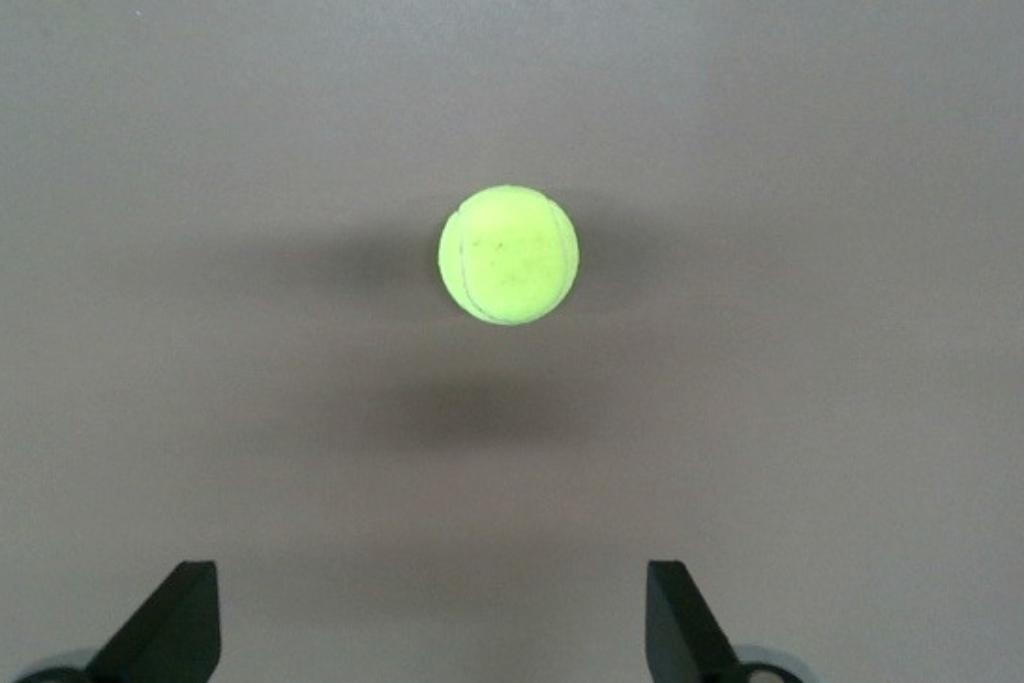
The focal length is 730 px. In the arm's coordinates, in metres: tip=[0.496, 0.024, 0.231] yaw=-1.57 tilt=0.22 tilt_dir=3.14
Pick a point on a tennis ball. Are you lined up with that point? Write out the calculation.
Tennis ball: pixel (507, 258)
Spot straight below the gripper: (457, 309)
Gap right in the image: about 0.023 m
Gap up in the image: about 0.028 m
Image right, in the arm's axes = (cos(yaw), sin(yaw)) = (cos(-1.57), sin(-1.57)) = (0.001, -1.000)
Image up, in the arm's axes = (-sin(yaw), cos(yaw)) = (1.000, 0.001)
Move = gap right * image right + gap up * image up = 0.023 * (0.001, -1.000) + 0.028 * (1.000, 0.001) = (0.028, -0.023) m
New position = tip + move = (0.496, 0.024) + (0.028, -0.023) = (0.524, 0.001) m
Distance to move = sqrt(0.028^2 + (-0.023)^2) = 0.036 m
Lined up (within 0.02 m)? 0.036 >= 0.02, so no
